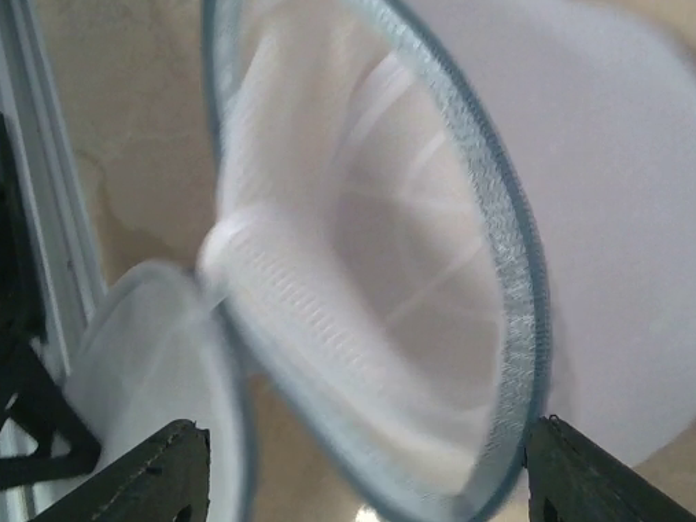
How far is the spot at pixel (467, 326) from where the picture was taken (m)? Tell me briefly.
The spot at pixel (467, 326) sits 0.20 meters from the camera.

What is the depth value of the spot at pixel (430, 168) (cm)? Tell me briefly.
The depth of the spot at pixel (430, 168) is 23 centimeters.

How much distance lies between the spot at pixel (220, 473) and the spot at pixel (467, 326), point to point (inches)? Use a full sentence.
The Euclidean distance from the spot at pixel (220, 473) to the spot at pixel (467, 326) measures 4 inches.

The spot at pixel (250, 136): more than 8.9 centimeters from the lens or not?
yes

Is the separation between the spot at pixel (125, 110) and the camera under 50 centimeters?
yes

